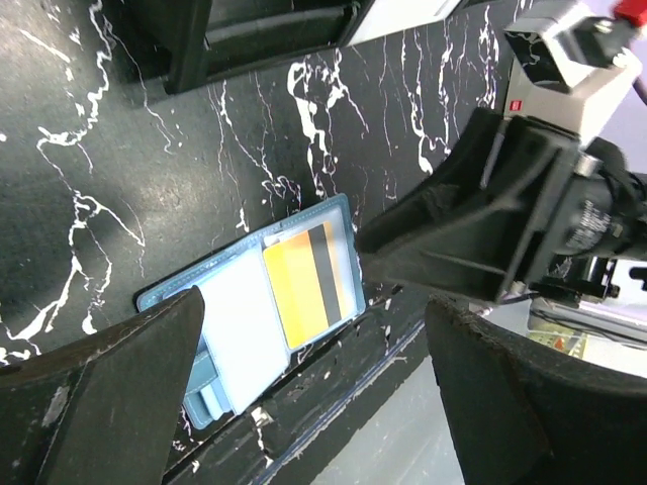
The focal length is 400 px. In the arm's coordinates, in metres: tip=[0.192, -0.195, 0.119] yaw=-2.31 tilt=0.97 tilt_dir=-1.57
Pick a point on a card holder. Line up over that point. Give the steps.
Card holder: at (281, 288)
Where the gripper would land: (175, 243)
Error right in the picture ≈ 0.065 m
Error up in the picture ≈ -0.042 m
Picture right, in the arm's axes = (cos(yaw), sin(yaw)) = (cos(-2.31), sin(-2.31)) = (-0.674, -0.739)
Picture up, in the arm's axes = (-sin(yaw), cos(yaw)) = (0.739, -0.674)
Move = error right × picture right + error up × picture up = 0.065 × (-0.674, -0.739) + (-0.042) × (0.739, -0.674) = (-0.075, -0.020) m
Target = tip + move = (0.192, -0.195) + (-0.075, -0.020) = (0.117, -0.215) m
Distance to move = √((-0.075)² + (-0.020)²) = 0.078 m
Lined up already (within 0.02 m)? 0.078 ≥ 0.02, so no
